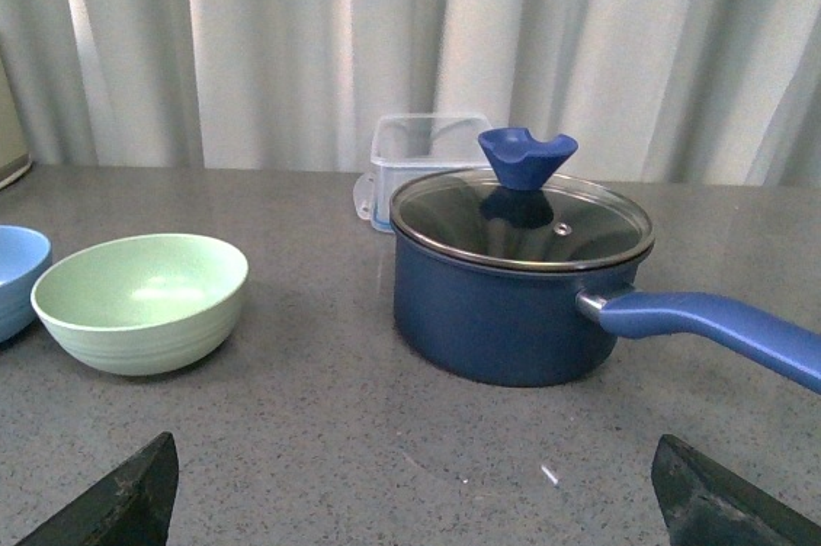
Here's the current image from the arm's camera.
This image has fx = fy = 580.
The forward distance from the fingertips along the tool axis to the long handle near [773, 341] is thirteen centimetres.
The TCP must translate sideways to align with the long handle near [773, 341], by seventeen centimetres right.
